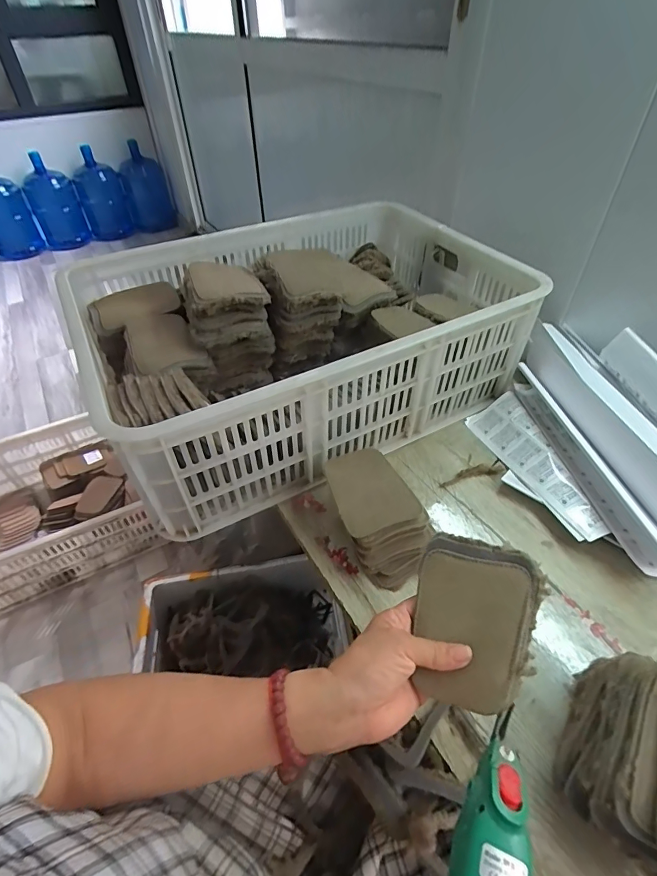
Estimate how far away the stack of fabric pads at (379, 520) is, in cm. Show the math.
Endpoints: (346, 454), (401, 588)
Real size ≈ 17.1 cm
Size in pixels = √((401 - 346)² + (588 - 454)²) = 145 px
Focal length ≈ 430 px
Distance from the camera = focal length · real size / size in pixels = 430 · 17.1 / 145 = 50.7 cm
